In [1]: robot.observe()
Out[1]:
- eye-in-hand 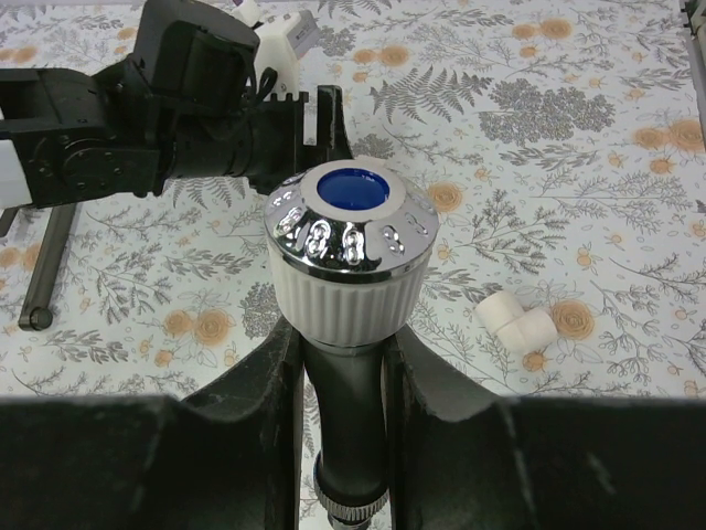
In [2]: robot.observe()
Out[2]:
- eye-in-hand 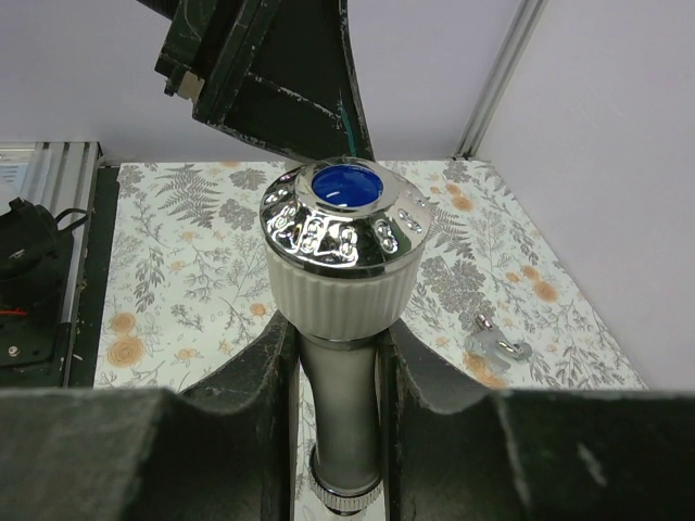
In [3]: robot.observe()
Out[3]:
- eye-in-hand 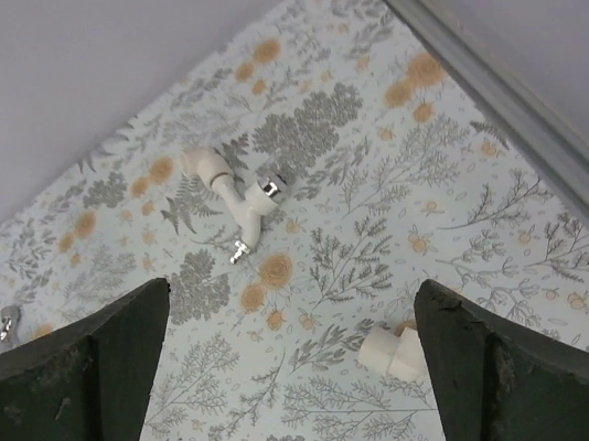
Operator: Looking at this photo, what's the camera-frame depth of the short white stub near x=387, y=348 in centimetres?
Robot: 37.3 cm
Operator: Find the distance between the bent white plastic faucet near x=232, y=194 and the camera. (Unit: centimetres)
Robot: 51.4 cm
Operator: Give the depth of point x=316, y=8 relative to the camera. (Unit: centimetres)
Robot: 57.8 cm
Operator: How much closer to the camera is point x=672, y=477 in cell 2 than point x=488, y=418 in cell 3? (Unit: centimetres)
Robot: 6.2 cm
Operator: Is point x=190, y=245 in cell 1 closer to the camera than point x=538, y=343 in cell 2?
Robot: Yes
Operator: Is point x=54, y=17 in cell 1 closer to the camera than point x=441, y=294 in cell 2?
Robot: No
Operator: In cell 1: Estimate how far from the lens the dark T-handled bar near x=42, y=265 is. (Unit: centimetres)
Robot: 49.0 cm
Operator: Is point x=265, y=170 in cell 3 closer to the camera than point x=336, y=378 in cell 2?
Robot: No
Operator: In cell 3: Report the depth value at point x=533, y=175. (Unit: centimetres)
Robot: 40.3 cm
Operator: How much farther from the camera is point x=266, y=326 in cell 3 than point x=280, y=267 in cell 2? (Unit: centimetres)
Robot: 37.3 cm
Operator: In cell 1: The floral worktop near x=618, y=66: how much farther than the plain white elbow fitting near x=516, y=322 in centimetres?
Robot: 14.9 cm
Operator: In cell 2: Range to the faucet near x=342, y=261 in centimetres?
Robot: 8.5 cm
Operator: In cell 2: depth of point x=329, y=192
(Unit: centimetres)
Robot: 9.3 cm
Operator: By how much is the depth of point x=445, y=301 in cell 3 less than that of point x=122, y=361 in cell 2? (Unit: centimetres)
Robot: 36.3 cm
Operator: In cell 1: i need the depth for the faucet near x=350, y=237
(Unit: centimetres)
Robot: 8.5 cm
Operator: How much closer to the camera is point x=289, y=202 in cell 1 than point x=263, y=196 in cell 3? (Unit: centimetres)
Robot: 38.7 cm
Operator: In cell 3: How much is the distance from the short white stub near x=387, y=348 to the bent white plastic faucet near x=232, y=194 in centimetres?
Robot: 25.3 cm
